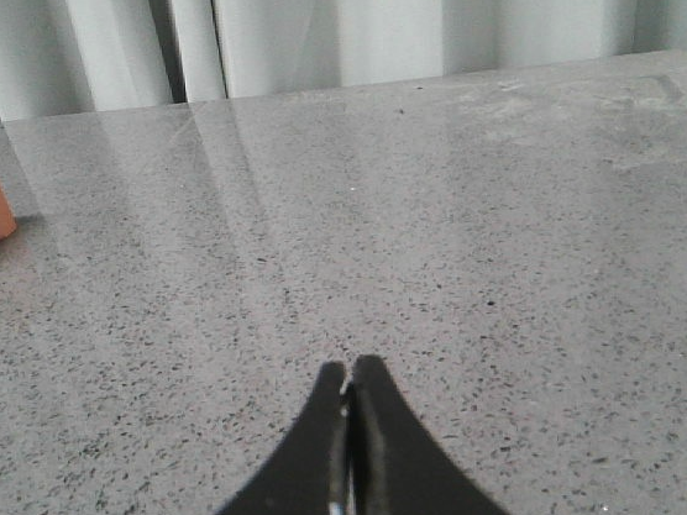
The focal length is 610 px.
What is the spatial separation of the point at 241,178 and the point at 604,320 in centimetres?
27.5

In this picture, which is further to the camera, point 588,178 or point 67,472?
point 588,178

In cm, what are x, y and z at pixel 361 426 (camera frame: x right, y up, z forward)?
(0.3, -2.5, 9.0)

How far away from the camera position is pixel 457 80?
60.1cm

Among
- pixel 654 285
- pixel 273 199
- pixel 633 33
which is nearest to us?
pixel 654 285

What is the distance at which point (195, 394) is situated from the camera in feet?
0.802

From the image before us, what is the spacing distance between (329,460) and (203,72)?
0.612m

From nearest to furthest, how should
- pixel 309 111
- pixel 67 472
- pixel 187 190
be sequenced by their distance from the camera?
pixel 67 472 < pixel 187 190 < pixel 309 111

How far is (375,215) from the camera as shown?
0.364 m

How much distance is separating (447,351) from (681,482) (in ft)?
0.300

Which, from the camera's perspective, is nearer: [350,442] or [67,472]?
[350,442]

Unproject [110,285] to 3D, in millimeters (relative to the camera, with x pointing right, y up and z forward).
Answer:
(-124, -15, 327)

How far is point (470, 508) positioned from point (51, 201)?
1.448 ft

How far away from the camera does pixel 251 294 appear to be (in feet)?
0.994

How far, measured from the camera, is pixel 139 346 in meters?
0.277

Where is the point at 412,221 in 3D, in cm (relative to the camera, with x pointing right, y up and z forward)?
(4.0, 2.1, 35.2)

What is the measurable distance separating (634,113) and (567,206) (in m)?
0.173

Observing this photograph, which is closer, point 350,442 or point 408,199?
point 350,442

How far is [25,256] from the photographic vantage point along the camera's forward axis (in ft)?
1.214

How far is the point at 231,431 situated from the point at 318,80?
0.497 m

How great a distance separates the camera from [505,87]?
0.565 metres

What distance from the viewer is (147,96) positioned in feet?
2.134

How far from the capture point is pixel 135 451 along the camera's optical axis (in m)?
0.222
